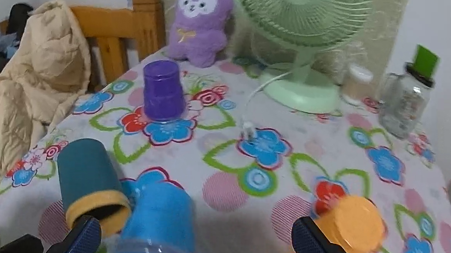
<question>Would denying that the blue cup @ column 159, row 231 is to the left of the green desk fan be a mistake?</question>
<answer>Yes.</answer>
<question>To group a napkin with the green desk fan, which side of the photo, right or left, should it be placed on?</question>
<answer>Right.</answer>
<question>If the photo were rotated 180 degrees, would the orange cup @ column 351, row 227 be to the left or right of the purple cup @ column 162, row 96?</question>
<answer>Left.</answer>
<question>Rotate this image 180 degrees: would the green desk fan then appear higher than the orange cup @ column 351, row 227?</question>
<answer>No.</answer>
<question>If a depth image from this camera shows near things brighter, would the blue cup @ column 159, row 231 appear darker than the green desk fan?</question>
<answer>No.</answer>
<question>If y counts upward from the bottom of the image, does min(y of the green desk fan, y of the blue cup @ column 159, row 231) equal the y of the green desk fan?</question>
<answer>No.</answer>
